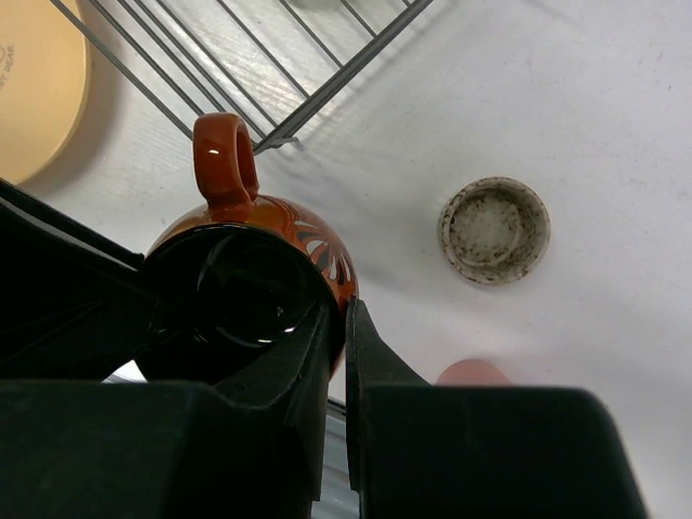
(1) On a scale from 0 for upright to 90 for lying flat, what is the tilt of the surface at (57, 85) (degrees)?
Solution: 85°
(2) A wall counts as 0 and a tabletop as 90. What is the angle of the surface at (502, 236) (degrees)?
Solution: 88°
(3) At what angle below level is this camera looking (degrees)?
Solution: 82°
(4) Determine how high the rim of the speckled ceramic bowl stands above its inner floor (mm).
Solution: 33 mm
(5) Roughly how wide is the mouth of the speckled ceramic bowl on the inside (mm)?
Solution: 65 mm
